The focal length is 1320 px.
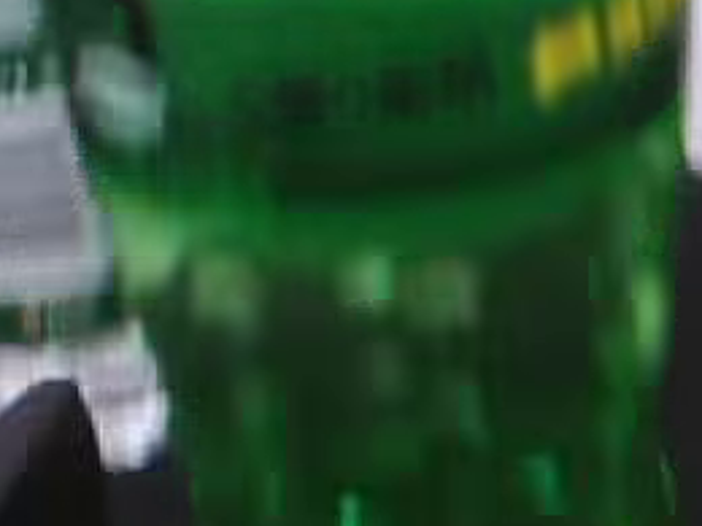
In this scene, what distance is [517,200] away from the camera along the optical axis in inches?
3.92

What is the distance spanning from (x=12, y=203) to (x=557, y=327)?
9.9 centimetres

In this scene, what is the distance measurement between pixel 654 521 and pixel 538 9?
6.3 centimetres

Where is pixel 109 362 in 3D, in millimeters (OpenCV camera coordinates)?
(-35, 15, 199)

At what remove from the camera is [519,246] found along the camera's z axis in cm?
10.2

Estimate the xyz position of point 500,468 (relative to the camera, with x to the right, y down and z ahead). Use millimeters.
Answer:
(13, 18, 114)

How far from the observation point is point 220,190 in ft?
0.329

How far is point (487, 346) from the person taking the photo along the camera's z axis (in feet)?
0.349

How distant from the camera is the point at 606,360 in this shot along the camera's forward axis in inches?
4.46

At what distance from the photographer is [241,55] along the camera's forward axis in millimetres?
93

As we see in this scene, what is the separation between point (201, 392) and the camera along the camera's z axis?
0.116 m

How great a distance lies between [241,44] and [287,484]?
4.2 centimetres

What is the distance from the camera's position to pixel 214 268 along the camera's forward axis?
105 mm

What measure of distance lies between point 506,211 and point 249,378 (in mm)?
27

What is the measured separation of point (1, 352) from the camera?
0.196 metres

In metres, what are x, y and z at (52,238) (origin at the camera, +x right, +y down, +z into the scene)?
(-0.041, -0.003, 0.187)
